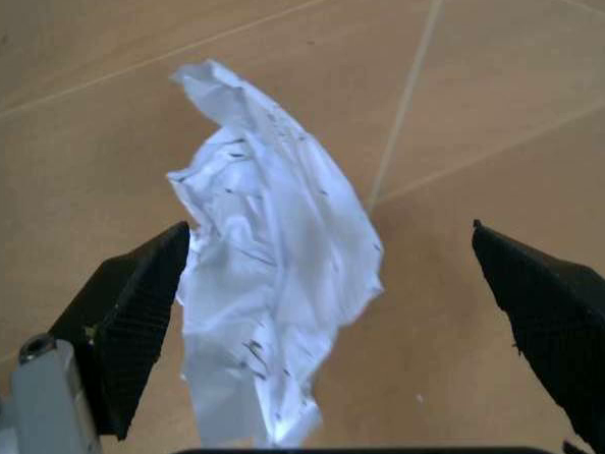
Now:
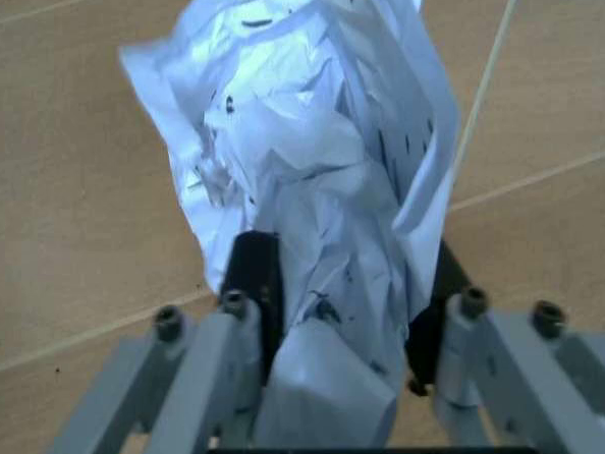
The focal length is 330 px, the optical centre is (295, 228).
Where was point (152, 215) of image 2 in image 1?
[177, 217]
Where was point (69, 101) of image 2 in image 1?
[115, 143]
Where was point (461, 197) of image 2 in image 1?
[386, 191]
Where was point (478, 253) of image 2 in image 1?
[396, 227]
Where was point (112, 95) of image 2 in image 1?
[145, 137]
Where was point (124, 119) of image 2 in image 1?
[154, 154]
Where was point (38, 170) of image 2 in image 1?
[96, 192]
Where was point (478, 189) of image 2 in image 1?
[396, 185]
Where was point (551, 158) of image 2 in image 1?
[446, 161]
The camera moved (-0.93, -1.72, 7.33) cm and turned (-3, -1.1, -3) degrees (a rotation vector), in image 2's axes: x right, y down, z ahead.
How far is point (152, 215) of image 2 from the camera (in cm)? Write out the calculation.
Same point in image 1: (177, 217)
Lens distortion: small
Corrected for the turn = (177, 217) rotated by (3, 1.1, 3) degrees = (185, 194)
Disparity in x = 185 - 152 = 33 px
Pixels from centre = 185 - 295 = -110 px
Depth = (focal length * move right - pixels from centre * move ahead) / disparity = (330 * (-0.93) - (-110) * 7.33) / 33 = (-306.9 - (-806.3)) / 33 = 499.4 / 33 = 15.1 cm
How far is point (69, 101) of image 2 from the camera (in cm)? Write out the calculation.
Same point in image 1: (115, 143)
Lens distortion: small, but non-square pixels can throw off triangulation
Depth by eye: about 16.8 cm
